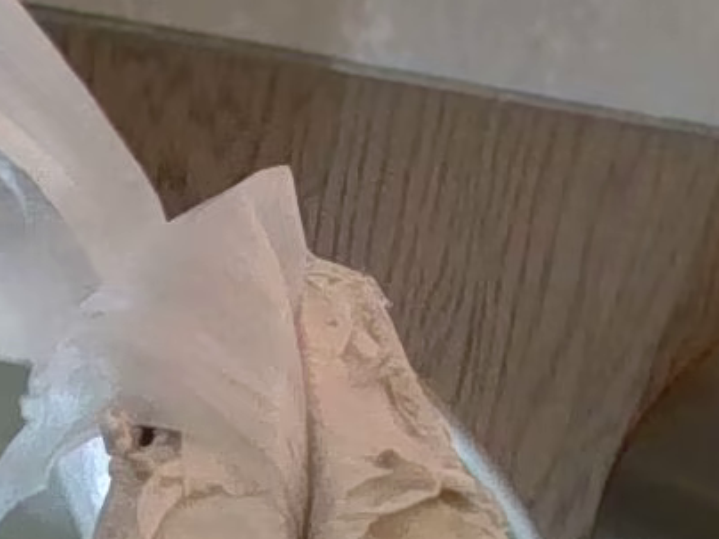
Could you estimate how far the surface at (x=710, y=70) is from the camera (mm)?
~593 millimetres
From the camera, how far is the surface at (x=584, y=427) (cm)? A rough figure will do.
~58 centimetres
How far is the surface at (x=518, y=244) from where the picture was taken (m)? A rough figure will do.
~0.56 metres
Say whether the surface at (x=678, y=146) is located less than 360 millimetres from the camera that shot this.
No
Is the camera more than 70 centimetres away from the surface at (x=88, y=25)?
No
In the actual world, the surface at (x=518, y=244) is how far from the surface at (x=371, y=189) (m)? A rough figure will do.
~0.08 metres
